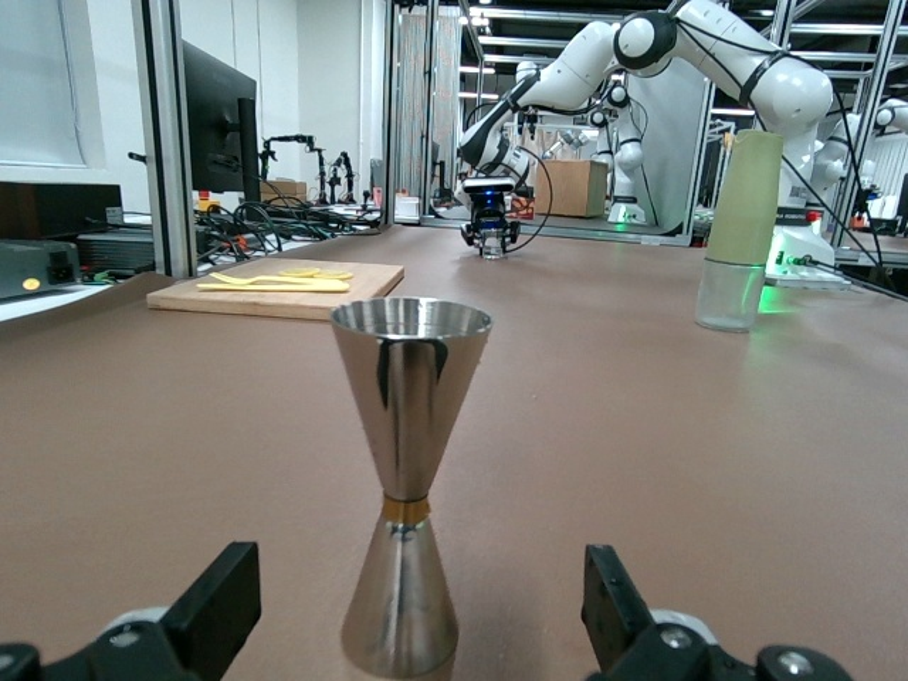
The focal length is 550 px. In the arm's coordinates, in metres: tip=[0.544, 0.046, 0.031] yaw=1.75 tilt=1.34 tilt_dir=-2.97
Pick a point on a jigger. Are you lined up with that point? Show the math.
Jigger: pixel (406, 477)
Going straight down, the gripper lands at: (424, 554)
Offset right in the picture ≈ -0.006 m
Offset up in the picture ≈ 0.009 m
Picture right, in the arm's axes = (cos(yaw), sin(yaw)) = (cos(1.75), sin(1.75)) = (-0.178, 0.984)
Picture up, in the arm's axes = (-sin(yaw), cos(yaw)) = (-0.984, -0.178)
Move = offset right × picture right + offset up × picture up = -0.006 × (-0.178, 0.984) + 0.009 × (-0.984, -0.178) = (-0.008, -0.008) m
New position = tip + move = (0.544, 0.046) + (-0.008, -0.008) = (0.536, 0.038) m
Distance to move = √((-0.008)² + (-0.008)²) = 0.011 m
Lined up (within 0.02 m)? 0.011 < 0.02, so yes
